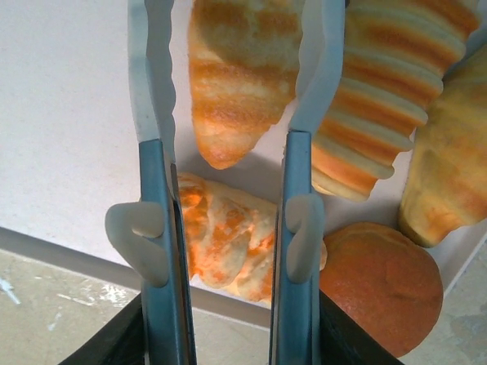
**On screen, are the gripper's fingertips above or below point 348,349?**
The gripper's fingertips appear above point 348,349 in the photo.

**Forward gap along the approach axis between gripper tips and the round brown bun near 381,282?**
About 2.9 inches, forward only.

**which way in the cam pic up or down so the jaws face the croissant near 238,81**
Shift up.

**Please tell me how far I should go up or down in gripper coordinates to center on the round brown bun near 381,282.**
You'd move 2.3 inches down.

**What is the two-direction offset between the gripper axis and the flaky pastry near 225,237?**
Go 0.1 inches left and 1.0 inches down.

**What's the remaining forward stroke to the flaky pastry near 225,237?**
It's 2.7 inches.

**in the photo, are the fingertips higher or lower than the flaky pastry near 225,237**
In the photo, the fingertips appear lower than the flaky pastry near 225,237.

